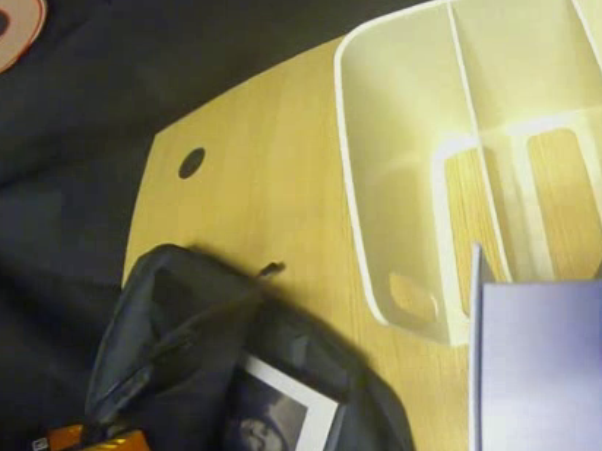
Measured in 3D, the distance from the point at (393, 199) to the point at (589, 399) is 27.4 cm.
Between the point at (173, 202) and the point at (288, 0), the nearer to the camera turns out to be the point at (288, 0).
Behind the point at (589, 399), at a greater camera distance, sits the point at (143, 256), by 52.7 cm.
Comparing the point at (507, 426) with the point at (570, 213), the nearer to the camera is the point at (507, 426).
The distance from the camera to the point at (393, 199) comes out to 34.6 cm.
